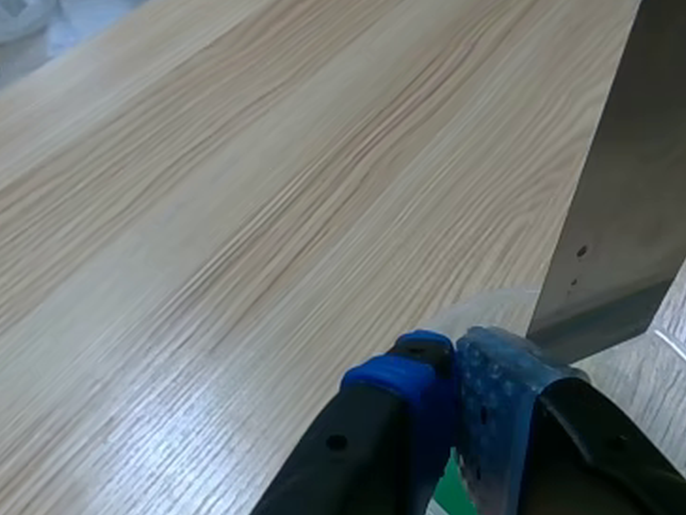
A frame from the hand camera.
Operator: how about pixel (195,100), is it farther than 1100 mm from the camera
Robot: no
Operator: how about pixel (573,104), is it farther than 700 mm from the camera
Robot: no
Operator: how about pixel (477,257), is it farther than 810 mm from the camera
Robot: no
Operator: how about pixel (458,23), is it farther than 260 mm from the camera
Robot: yes
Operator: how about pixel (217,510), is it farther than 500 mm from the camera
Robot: no
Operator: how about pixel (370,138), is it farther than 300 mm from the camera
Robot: yes
